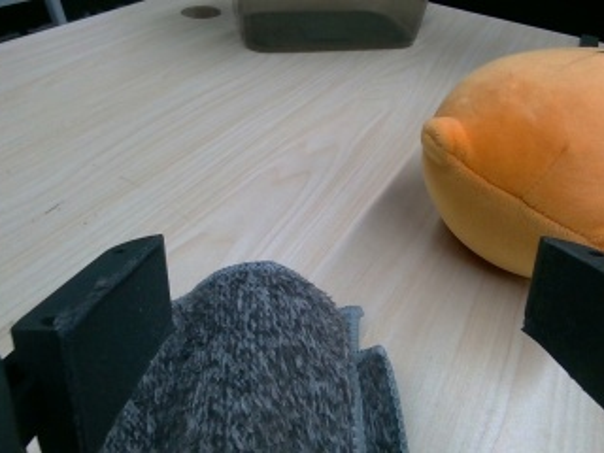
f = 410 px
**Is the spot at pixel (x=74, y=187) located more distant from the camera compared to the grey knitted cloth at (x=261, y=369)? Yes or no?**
Yes

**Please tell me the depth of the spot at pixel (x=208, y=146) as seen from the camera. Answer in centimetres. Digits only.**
30.7

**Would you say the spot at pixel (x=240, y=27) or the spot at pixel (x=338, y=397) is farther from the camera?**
spot at pixel (x=240, y=27)

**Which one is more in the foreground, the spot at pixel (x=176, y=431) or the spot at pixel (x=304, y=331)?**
spot at pixel (x=176, y=431)

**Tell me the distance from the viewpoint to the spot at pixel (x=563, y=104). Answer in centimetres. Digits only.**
17.3

